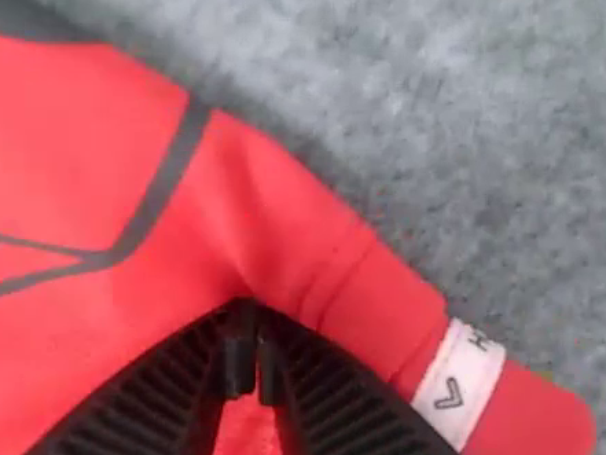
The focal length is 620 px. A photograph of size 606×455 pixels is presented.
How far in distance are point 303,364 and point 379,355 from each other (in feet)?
0.05

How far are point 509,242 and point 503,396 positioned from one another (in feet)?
0.09

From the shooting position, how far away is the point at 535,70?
102mm

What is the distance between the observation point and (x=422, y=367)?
112 millimetres

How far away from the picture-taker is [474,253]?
115 mm

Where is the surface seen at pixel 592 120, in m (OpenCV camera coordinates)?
(0.049, -0.018, 0.105)

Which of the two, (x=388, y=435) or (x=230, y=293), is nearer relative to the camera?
(x=388, y=435)

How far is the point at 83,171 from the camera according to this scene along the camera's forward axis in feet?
0.34

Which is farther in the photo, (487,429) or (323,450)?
(487,429)

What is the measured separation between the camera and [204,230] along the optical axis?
110 mm

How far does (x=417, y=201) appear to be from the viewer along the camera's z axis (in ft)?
0.36

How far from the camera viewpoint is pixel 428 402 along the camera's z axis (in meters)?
0.11

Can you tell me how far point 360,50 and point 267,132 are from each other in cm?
2.0

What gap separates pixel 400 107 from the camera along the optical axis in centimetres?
10.4

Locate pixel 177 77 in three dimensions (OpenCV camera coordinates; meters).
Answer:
(-0.020, -0.025, 0.101)

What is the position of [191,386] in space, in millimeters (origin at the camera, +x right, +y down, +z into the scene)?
(-18, 26, 103)

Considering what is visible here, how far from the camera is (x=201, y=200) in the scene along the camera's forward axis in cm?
10.6

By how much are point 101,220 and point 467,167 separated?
0.07 meters

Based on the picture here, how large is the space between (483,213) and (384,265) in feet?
0.07

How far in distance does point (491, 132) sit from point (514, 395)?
47 millimetres
